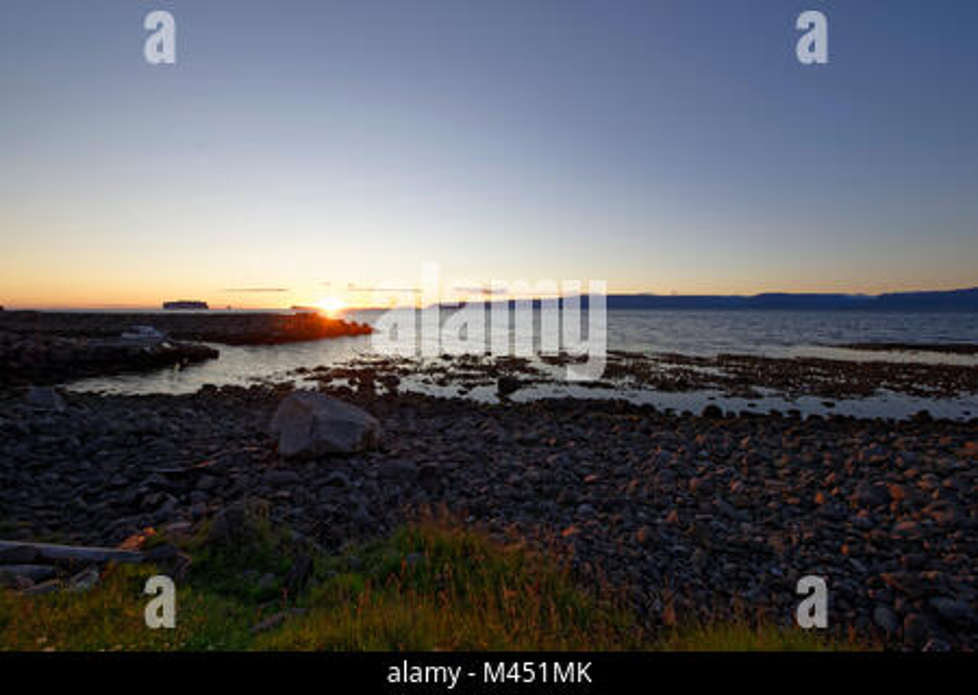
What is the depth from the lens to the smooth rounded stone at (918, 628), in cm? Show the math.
Edge pixels: (916, 613), (916, 647)
Actual span across the view ≈ 39.3 cm
Span in the image = 647 - 613 = 34 px
Focal length ≈ 410 px
Depth = focal length * actual span / span in the image = 410 * 39.3 / 34 = 473.9 cm
